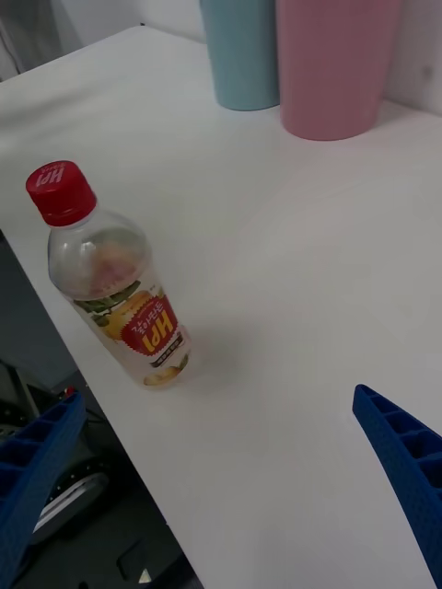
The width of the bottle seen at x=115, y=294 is 6.3 cm.
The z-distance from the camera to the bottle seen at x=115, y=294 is 22.8 cm.
